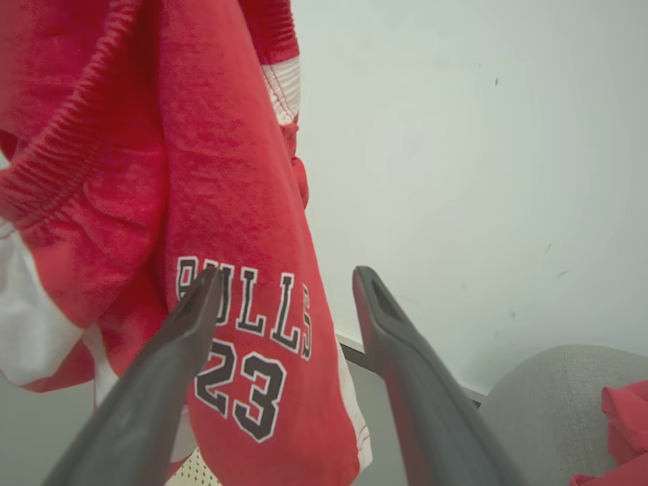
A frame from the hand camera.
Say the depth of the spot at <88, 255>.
10.0 cm
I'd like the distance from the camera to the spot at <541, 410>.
37.5 cm
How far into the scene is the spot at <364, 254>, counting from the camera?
62.8 cm
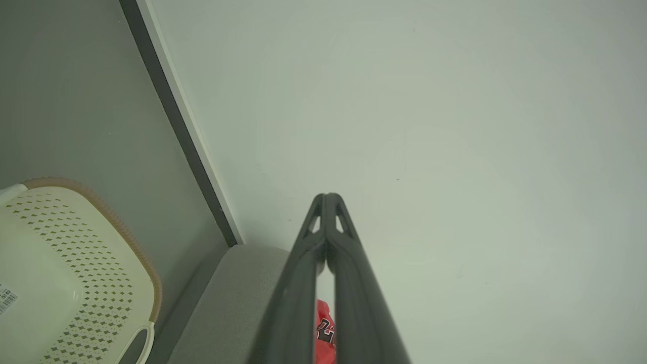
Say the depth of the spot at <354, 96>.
51.7 cm
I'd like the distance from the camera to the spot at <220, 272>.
67.0 cm
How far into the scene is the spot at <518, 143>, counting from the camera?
47.4 cm
